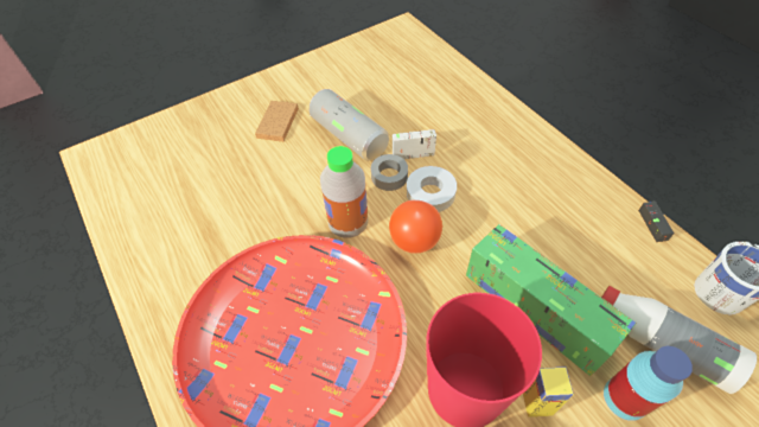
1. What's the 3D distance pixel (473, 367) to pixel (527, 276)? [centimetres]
roughly 11.6 cm
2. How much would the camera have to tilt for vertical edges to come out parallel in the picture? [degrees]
roughly 54 deg
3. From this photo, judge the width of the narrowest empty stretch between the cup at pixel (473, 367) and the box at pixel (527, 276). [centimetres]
roughly 6.2 cm
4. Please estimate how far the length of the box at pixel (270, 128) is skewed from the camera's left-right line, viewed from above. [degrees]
roughly 78 deg
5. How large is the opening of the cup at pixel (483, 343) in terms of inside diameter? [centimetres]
roughly 9.6 cm
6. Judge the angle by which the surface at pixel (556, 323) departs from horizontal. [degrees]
roughly 89 deg
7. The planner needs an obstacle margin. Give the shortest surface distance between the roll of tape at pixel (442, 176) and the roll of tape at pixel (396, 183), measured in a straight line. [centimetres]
roughly 0.5 cm
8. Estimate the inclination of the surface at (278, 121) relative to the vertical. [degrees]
roughly 90 deg
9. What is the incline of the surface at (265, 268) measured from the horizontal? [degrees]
roughly 21 deg
